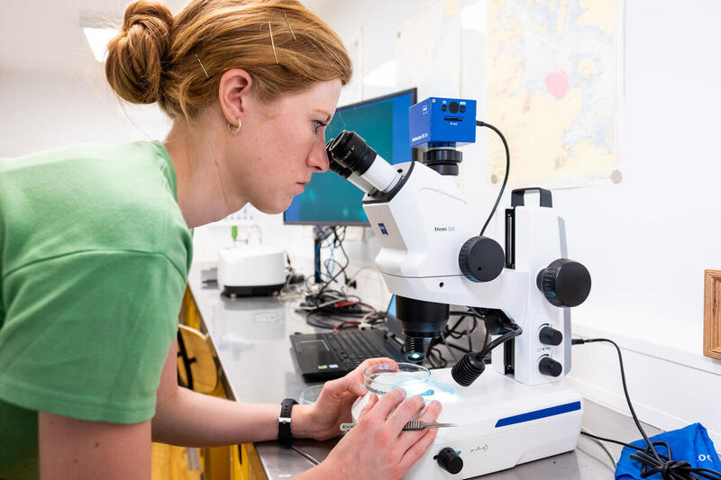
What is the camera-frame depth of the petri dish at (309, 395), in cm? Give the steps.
Edge pixels: (300, 403), (323, 385)
Physical size across the line of sight: about 6.0 cm
Apparent size = sqrt((323 - 300)^2 + (403 - 385)^2) = 29 px
Focal length: about 430 px
Depth = focal length * physical size / apparent size = 430 * 6.0 / 29 = 89.0 cm
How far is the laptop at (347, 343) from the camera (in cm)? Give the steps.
Edge pixels: (292, 360), (401, 335)
Physical size across the line of sight: about 28.7 cm
Apparent size = sqrt((401 - 292)^2 + (360 - 335)^2) = 112 px
Depth = focal length * physical size / apparent size = 430 * 28.7 / 112 = 110.2 cm
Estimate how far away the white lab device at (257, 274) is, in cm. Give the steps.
Edge pixels: (217, 270), (287, 270)
Physical size across the line of sight: about 32.1 cm
Apparent size = 287 - 217 = 70 px
Depth = focal length * physical size / apparent size = 430 * 32.1 / 70 = 197.2 cm
